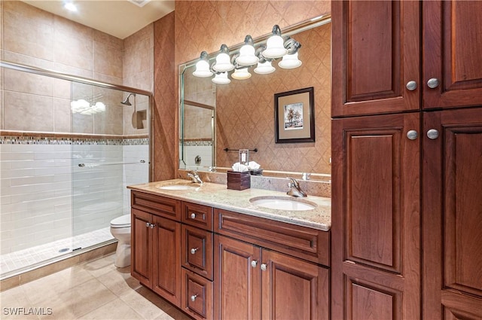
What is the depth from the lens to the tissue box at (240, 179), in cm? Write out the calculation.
Edge pixels: (226, 180), (250, 180)
Real size across the line of sight ≈ 18.3 cm
Apparent size = 250 - 226 = 24 px
Focal length ≈ 240 px
Distance from the camera = focal length * real size / apparent size = 240 * 18.3 / 24 = 183.0 cm
